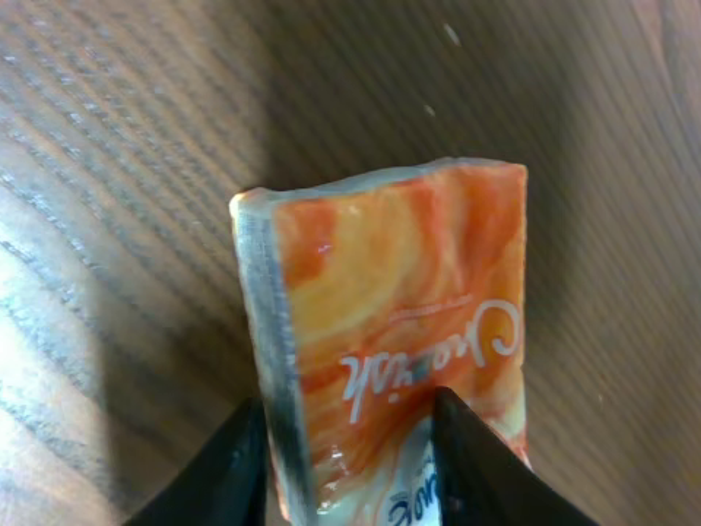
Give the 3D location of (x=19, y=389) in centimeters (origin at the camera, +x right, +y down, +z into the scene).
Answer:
(-5.9, 2.3, 8.3)

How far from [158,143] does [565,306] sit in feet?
0.38

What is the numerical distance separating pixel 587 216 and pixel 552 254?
0.02m

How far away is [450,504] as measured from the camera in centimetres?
8.2

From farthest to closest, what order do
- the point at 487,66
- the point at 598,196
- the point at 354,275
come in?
the point at 598,196 → the point at 487,66 → the point at 354,275

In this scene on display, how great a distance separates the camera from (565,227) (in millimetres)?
132

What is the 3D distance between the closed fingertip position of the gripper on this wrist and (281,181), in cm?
5.2

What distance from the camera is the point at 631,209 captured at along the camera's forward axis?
14.2 cm

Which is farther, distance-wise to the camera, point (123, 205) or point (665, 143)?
point (665, 143)

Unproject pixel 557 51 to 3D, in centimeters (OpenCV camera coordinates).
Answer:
(5.3, -5.4, 12.1)

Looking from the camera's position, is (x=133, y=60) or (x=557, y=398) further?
(x=557, y=398)

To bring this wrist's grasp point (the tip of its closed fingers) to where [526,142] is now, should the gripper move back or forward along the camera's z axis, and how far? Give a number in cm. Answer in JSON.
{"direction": "forward", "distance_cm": 2.7}

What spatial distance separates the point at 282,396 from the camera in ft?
0.27

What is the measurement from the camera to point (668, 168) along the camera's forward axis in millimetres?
146

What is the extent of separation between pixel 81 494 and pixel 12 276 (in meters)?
0.04

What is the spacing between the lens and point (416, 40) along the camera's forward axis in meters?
0.10

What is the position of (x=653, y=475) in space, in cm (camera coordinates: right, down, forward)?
(10.8, 7.6, 17.0)

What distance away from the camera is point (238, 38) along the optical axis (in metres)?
0.09

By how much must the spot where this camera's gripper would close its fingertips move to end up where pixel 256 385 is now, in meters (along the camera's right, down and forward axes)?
(-0.017, -0.008, 0.007)

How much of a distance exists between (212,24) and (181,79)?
12 millimetres

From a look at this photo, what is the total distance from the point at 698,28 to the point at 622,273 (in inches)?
2.99

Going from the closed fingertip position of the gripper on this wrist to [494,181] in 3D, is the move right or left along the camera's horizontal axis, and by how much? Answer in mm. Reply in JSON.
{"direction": "right", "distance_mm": 30}

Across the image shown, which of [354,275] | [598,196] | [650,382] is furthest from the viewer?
[650,382]

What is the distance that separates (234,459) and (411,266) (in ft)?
0.14

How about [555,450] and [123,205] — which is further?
[555,450]

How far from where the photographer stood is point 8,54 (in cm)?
7.4

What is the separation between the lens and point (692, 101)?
0.480 feet
